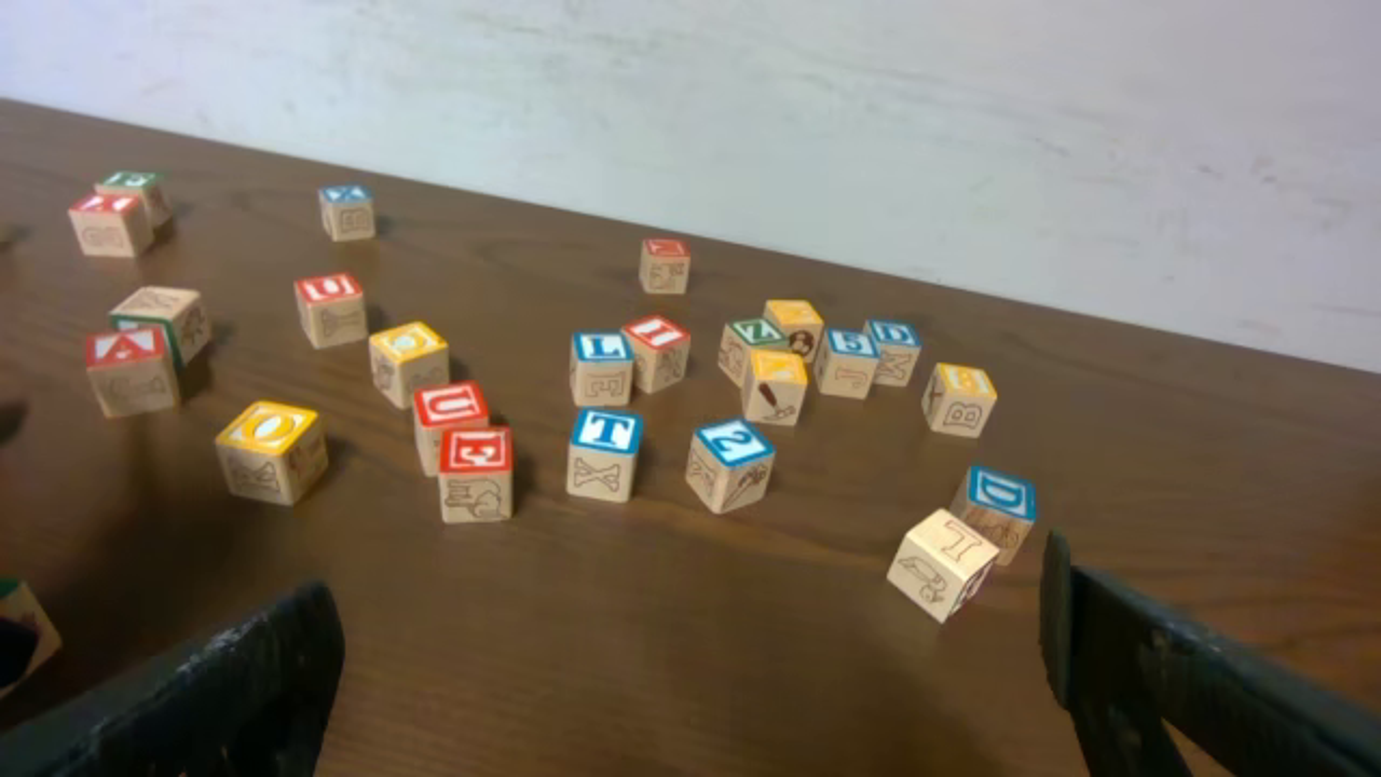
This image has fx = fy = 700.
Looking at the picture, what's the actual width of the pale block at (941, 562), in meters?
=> Measured across, the pale block at (941, 562) comes to 0.037 meters.
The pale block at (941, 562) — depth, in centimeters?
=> From where the picture was taken, the pale block at (941, 562) is about 29.1 centimeters away.
